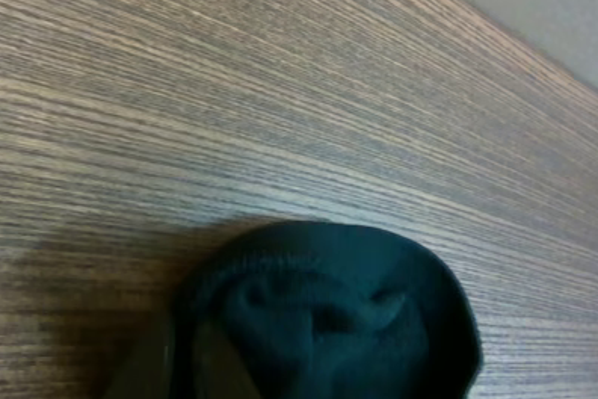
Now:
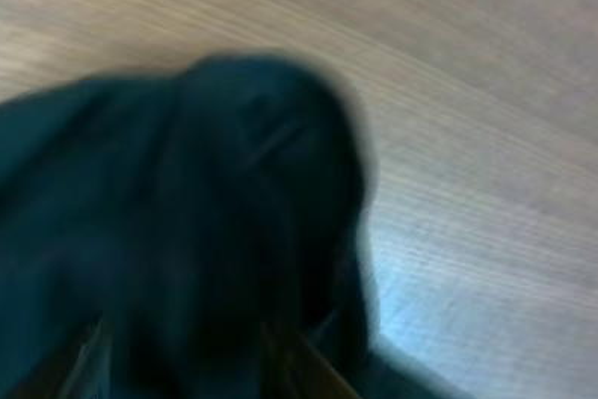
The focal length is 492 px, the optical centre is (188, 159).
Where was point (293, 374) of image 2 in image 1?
on the gripper
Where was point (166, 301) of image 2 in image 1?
out of view
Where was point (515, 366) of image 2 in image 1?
out of view
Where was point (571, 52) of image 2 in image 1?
[549, 159]
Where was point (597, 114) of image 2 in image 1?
[572, 211]
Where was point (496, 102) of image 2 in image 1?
[510, 221]
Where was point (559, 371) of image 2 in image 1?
out of view
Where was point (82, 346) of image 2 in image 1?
on the gripper
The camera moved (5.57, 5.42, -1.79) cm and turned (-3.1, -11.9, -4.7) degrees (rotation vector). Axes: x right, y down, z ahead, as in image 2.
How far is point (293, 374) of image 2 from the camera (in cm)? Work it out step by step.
Match in image 1: it moves with the camera, so can't triangulate
Depth ≈ 6.8 cm
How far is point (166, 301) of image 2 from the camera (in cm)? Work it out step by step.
Match in image 1: out of view, so can't triangulate
Depth ≈ 14.5 cm
